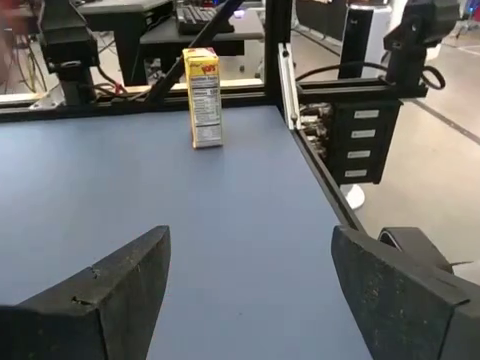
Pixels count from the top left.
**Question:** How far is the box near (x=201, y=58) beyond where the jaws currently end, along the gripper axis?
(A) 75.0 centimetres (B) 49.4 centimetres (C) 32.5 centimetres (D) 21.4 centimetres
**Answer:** (C) 32.5 centimetres

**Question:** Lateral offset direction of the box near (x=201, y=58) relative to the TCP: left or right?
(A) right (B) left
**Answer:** (B) left

